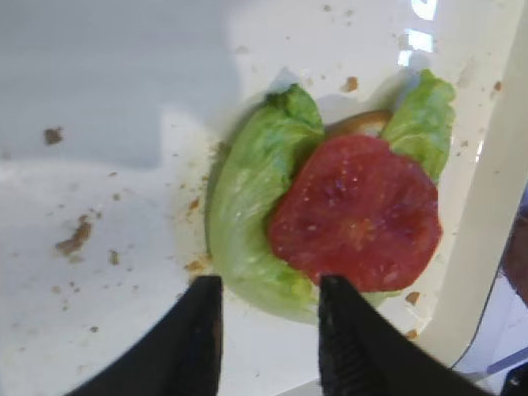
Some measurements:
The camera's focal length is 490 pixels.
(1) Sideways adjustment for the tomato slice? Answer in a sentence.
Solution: The lateral move that lines the hand up with the tomato slice is 3.3 cm to the right.
